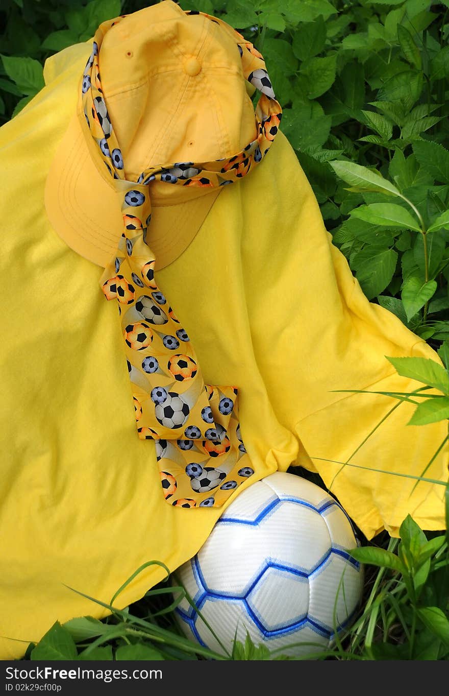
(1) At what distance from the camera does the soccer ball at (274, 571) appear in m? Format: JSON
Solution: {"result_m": 1.19}
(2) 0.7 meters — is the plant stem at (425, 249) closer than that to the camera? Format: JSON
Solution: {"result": false}
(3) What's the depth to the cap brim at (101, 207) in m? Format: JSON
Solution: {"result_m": 1.19}
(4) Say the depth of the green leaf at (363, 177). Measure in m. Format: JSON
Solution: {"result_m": 1.22}
